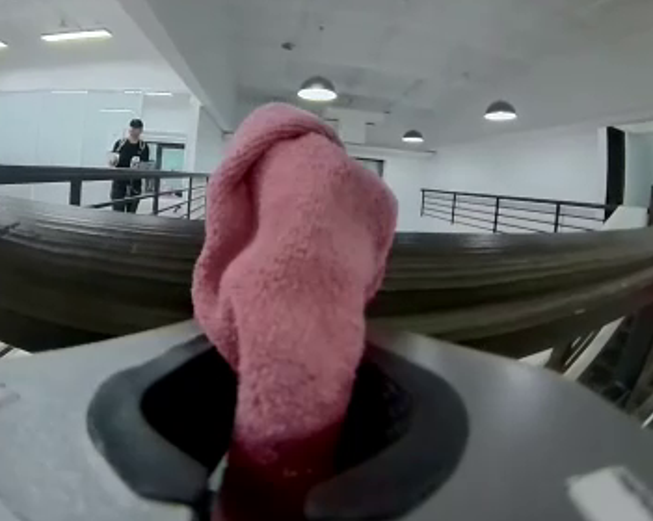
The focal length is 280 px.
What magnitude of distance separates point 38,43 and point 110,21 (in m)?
1.814

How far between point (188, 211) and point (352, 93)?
15.765 ft

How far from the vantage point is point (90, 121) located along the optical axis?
10.543ft

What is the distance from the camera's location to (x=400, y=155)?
24.823 feet

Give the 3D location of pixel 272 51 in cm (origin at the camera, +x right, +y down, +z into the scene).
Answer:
(-88.8, -369.6, 400.4)

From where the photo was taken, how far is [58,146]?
3.146 metres

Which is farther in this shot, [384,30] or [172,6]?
[384,30]

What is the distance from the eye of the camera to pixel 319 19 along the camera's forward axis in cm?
310.7

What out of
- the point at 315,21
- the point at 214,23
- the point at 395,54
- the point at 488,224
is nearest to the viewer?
the point at 214,23

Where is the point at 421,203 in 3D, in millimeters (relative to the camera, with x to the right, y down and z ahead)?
(2866, -1595, 8256)

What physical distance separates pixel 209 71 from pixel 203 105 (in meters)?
0.754

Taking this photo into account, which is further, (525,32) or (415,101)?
(415,101)

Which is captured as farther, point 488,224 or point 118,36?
point 488,224

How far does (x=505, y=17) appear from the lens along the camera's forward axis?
8.845ft

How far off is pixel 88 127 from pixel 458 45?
640.2cm

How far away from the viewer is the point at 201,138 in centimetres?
411.5

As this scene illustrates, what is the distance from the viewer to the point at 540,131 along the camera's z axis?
4247mm

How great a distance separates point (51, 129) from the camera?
3.030m

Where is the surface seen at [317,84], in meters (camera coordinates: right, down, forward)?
(-0.060, -2.070, 2.902)

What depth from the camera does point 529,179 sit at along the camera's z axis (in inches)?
185.61

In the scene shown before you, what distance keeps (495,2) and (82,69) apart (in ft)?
22.034

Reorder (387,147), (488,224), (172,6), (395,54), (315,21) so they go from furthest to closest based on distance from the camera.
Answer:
(387,147) > (488,224) > (395,54) > (315,21) > (172,6)

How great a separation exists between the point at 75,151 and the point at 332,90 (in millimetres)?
4276
